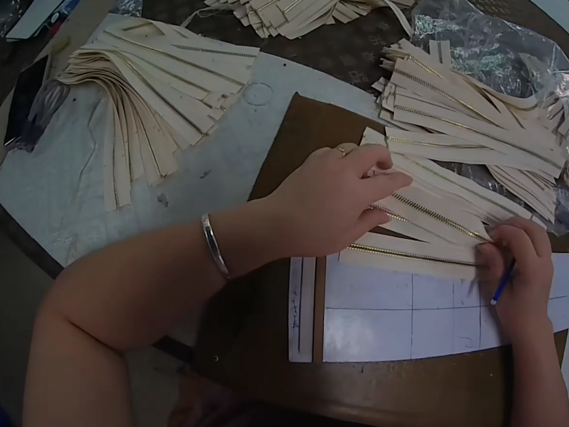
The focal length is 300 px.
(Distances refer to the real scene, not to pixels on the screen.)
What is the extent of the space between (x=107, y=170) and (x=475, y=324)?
43.4cm

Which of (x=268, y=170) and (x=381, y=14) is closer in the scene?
(x=268, y=170)

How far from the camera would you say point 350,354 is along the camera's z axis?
0.24m

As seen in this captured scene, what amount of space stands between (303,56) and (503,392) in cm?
49.8

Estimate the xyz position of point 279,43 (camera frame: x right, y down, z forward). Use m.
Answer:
(-0.013, -0.228, 0.355)

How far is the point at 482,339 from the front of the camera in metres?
0.25

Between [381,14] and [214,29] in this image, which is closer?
[214,29]

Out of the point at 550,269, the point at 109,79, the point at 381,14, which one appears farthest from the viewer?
the point at 381,14

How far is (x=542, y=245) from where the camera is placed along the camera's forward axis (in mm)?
206

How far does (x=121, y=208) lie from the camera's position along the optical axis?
276mm

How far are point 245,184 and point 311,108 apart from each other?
4.51 inches

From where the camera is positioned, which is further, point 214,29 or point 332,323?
point 214,29

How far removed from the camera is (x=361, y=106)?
0.33 meters

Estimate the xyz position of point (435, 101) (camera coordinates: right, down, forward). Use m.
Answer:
(0.181, -0.139, 0.310)

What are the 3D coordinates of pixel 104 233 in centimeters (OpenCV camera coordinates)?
(-18.9, 2.1, 26.8)

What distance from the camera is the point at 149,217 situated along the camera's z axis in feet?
0.91

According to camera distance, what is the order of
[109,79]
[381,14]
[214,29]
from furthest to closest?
1. [381,14]
2. [214,29]
3. [109,79]

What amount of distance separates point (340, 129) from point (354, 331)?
0.21 metres

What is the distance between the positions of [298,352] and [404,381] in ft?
0.37

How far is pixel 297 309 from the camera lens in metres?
0.25

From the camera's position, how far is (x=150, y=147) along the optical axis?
0.29 meters

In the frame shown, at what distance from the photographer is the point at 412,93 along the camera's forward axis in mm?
316

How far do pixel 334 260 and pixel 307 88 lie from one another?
0.20 meters
